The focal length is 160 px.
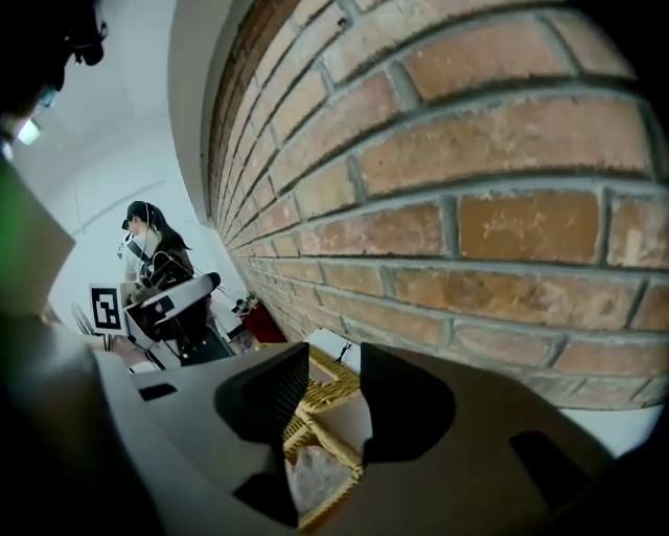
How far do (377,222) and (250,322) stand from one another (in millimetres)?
1255

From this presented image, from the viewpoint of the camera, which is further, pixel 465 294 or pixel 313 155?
pixel 313 155

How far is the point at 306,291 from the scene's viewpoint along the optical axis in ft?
1.148

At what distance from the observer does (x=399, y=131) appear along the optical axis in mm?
92

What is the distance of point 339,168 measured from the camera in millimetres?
145

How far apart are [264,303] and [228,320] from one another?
1121 mm

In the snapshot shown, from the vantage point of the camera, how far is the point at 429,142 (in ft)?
0.273

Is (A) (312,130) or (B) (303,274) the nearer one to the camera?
(A) (312,130)

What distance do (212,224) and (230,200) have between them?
1.348 m

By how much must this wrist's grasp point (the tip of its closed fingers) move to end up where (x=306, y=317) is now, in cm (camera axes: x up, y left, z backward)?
(-10.0, 7.5, -34.6)

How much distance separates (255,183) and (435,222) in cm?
33.9

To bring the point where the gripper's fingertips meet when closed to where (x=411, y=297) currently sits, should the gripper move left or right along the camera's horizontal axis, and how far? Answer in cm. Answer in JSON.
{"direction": "right", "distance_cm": 8.9}

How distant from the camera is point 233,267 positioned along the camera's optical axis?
164.0 cm

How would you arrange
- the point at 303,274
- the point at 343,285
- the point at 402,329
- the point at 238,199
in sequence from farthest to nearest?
the point at 238,199
the point at 303,274
the point at 343,285
the point at 402,329

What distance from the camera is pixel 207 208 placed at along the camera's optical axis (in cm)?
113.5

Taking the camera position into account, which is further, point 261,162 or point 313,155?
point 261,162

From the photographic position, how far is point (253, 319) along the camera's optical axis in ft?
3.588

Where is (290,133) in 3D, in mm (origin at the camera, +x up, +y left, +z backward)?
(171, 57, -164)

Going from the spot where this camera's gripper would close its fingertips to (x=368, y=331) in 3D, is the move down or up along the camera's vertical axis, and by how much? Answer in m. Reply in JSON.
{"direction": "down", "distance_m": 0.055}

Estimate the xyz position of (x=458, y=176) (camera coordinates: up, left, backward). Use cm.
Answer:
(6.0, -8.3, -8.1)

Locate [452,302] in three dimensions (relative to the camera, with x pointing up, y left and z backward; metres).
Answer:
(-0.033, -0.108, -0.124)

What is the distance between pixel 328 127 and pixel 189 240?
1983 mm

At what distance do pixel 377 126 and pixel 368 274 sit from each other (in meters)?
0.151

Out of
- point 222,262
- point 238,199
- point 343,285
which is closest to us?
point 343,285

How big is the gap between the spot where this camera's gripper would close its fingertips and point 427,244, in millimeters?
111

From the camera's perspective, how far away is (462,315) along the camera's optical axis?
0.121 metres

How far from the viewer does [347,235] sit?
18.1 centimetres
